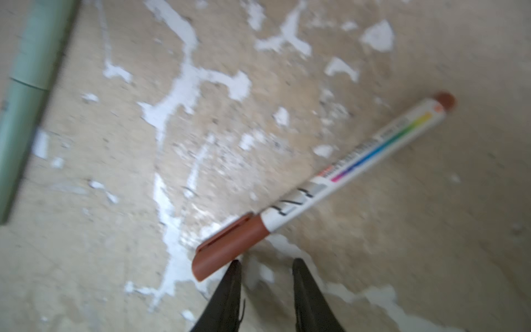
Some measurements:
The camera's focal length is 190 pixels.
How much more forward travel do the fingers need to be level with the white-and-brown pen @ (353,166)? Give it in cm. Answer: 1.7 centimeters.
Sideways and up-down adjustment to point the claw at the white-and-brown pen @ (353,166)? Give it in cm. Answer: 4.2 centimeters to the right and 4.8 centimeters up should do it.
